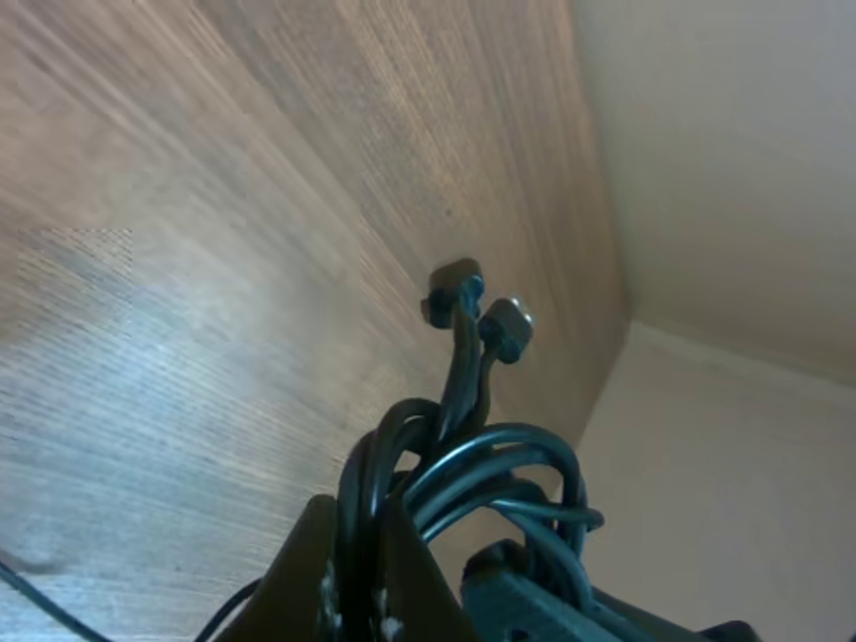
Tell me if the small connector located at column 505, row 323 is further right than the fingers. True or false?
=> true
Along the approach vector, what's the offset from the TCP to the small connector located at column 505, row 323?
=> Around 2.7 inches to go.
